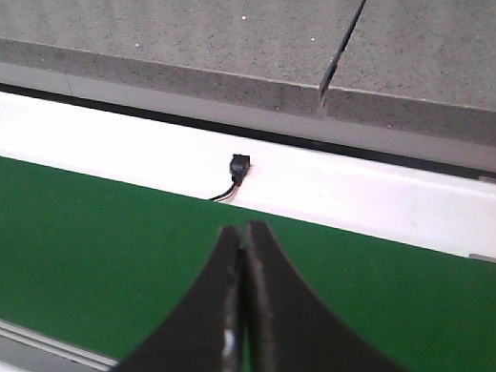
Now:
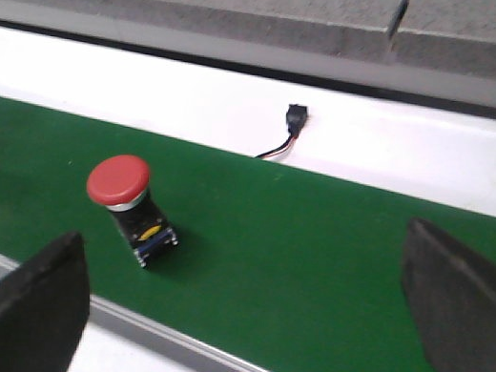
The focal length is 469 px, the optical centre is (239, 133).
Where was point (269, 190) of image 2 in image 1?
[215, 229]
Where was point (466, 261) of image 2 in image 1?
on the gripper
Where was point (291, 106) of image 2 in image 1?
[235, 156]
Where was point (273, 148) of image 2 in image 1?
[218, 194]
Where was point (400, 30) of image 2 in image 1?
[330, 87]
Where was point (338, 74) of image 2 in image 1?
[278, 127]
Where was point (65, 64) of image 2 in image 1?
[13, 115]
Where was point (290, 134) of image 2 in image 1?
[234, 182]
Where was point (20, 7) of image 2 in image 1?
out of view
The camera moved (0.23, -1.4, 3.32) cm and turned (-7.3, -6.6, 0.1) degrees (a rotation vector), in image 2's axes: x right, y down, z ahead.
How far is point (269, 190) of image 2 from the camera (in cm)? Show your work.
Match in image 1: (215, 229)
Lens distortion: small
Corrected for the turn = (215, 229) rotated by (7.3, 6.6, -0.1) degrees = (269, 168)
Parallax in y = 168 - 190 = -22 px
Pixels from centre = 168 - 133 = 35 px
Depth = (focal length * move down - pixels from centre * move ahead) / parallax = (469 * (-1.4) - 35 * 3.32) / (-22) = (-656.6 - 116.2) / (-22) = -772.8 / (-22) = 35.1 cm
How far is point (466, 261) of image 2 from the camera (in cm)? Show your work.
Match in image 1: it moves with the camera, so can't triangulate
Estimated depth ~ 9.0 cm
